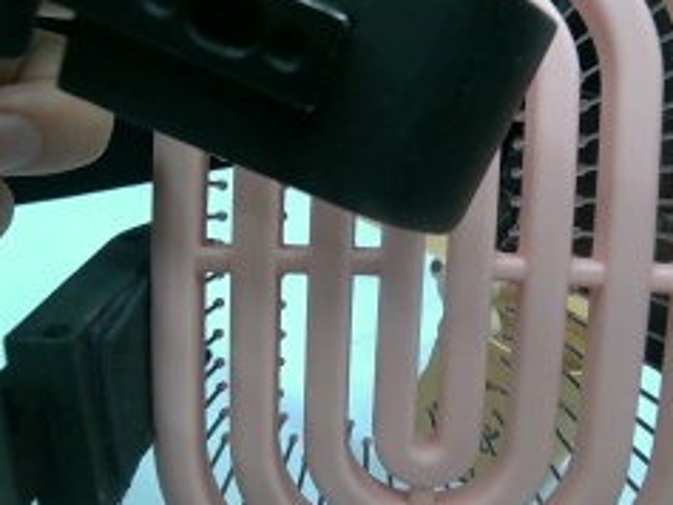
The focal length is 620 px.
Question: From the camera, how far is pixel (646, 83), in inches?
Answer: 2.7 in

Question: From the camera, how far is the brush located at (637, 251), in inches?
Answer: 2.7 in

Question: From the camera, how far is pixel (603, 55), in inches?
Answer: 2.8 in

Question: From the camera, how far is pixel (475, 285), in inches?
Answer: 2.8 in

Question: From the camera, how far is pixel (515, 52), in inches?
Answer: 2.1 in

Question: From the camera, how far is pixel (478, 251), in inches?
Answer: 2.8 in

